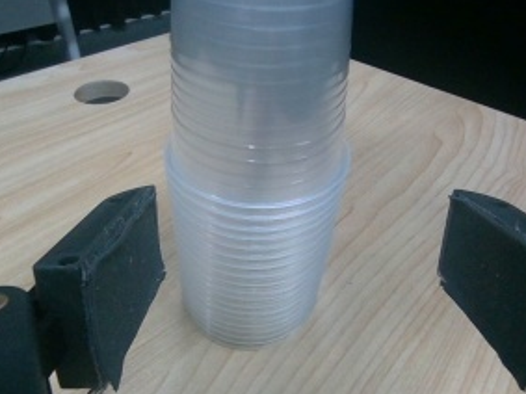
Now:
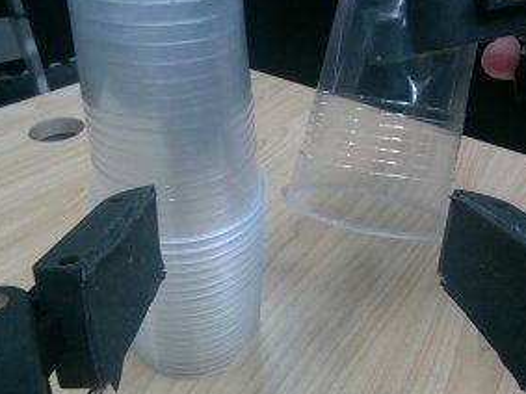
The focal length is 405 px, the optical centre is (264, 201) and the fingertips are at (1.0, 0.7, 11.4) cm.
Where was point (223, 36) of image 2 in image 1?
[330, 4]
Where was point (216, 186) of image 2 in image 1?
[300, 152]
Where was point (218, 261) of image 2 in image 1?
[289, 232]
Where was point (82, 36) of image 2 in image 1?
out of view
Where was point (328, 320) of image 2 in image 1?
[385, 300]
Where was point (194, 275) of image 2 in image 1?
[262, 245]
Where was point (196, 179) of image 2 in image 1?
[281, 142]
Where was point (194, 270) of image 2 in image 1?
[263, 239]
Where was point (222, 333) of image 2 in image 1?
[282, 307]
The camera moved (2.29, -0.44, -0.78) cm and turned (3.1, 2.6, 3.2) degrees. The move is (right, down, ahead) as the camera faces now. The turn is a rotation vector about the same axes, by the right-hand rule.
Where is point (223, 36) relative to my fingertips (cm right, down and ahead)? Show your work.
In image 1: (330, 4)
Lens distortion: small
Corrected for the turn = (330, 4) rotated by (-3.1, -2.6, -3.2) degrees = (300, 29)
Parallax in x = 300 - 223 = 77 px
Pixels from centre = 300 - 264 = 36 px
Depth = (focal length * move right - pixels from centre * move ahead) / parallax = (405 * 2.29 - 36 * (-0.78)) / 77 = (927.45 - (-28.08)) / 77 = 955.53 / 77 = 12.4 cm
Right of the camera = (x - centre x) * depth / focal length = (223 - 264) * 12.4 / 405 = -1.3 cm
Down from the camera = (y - centre y) * depth / focal length = (36 - 201) * 12.4 / 405 = -5.1 cm
Offset = (right, down, depth) - fingertips = (-1.3, -5.1, 12.4) - (1.0, 0.7, 11.4) = (-2.3, -5.8, 1.0) cm
Between the fingers? no
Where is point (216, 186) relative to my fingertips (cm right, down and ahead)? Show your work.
In image 1: (300, 152)
Lens distortion: small
Corrected for the turn = (300, 152) rotated by (-3.1, -2.6, -3.2) degrees = (279, 173)
Parallax in x = 279 - 216 = 63 px
Pixels from centre = 279 - 264 = 15 px
Depth = (focal length * move right - pixels from centre * move ahead) / parallax = (405 * 2.29 - 15 * (-0.78)) / 63 = (927.45 - (-11.7)) / 63 = 939.15 / 63 = 14.9 cm
Right of the camera = (x - centre x) * depth / focal length = (216 - 264) * 14.9 / 405 = -1.8 cm
Down from the camera = (y - centre y) * depth / focal length = (186 - 201) * 14.9 / 405 = -0.6 cm
Offset = (right, down, depth) - fingertips = (-1.8, -0.6, 14.9) - (1.0, 0.7, 11.4) = (-2.8, -1.3, 3.5) cm
Between the fingers? no
